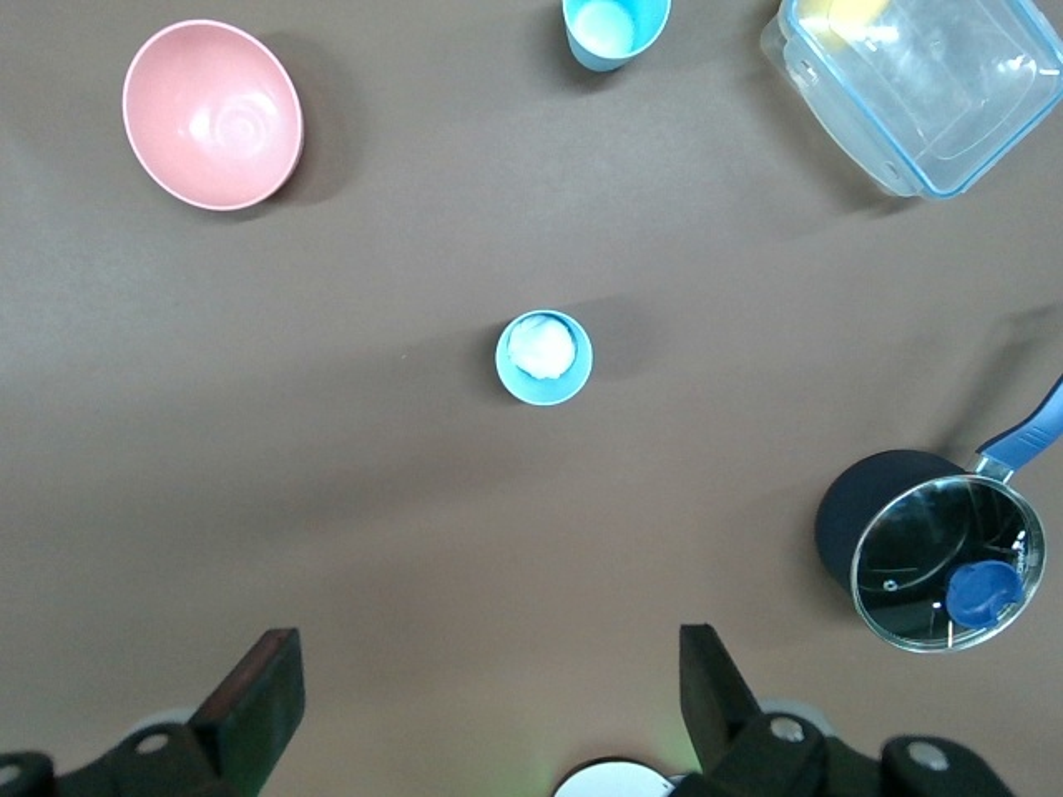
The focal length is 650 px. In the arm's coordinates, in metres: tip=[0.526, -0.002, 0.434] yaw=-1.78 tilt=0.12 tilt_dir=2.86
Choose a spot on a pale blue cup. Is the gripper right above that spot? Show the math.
Pale blue cup: pixel (543, 356)
Going straight down, the gripper lands at: (522, 357)
Offset right in the image ≈ 0.020 m
Offset up in the image ≈ 0.001 m
Image right, in the arm's axes = (cos(yaw), sin(yaw)) = (cos(-1.78), sin(-1.78)) = (-0.208, -0.978)
Image up, in the arm's axes = (-sin(yaw), cos(yaw)) = (0.978, -0.208)
Move = offset right * image right + offset up * image up = 0.020 * (-0.208, -0.978) + 0.001 * (0.978, -0.208) = (-0.003, -0.020) m
Target = tip + move = (0.526, -0.002) + (-0.003, -0.020) = (0.523, -0.022) m
Distance to move = sqrt((-0.003)^2 + (-0.020)^2) = 0.02022 m
Lined up (within 0.02 m)? 0.02022 >= 0.02, so no
